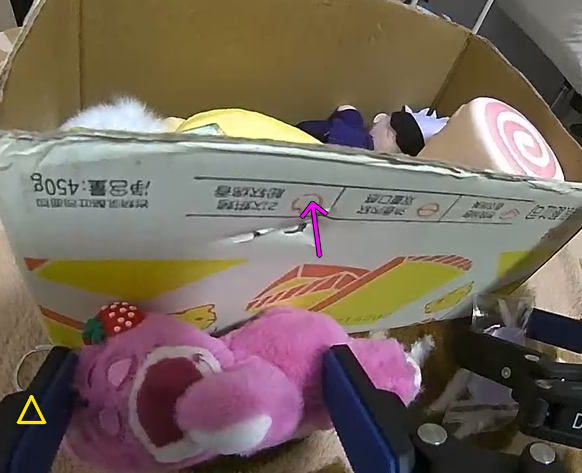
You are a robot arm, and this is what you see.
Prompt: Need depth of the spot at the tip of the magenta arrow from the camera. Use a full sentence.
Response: The distance from the camera to the spot at the tip of the magenta arrow is 9.8 centimetres.

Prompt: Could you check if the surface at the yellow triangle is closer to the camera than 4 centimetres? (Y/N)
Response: N

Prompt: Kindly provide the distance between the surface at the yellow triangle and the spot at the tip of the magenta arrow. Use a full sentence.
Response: Taking depth into account, the surface at the yellow triangle and the spot at the tip of the magenta arrow are 7.9 centimetres apart.

